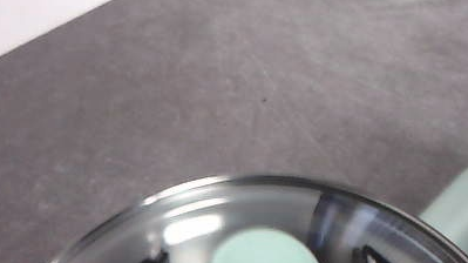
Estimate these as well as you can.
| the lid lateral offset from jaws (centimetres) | left by 3 |
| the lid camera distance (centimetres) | 20 |
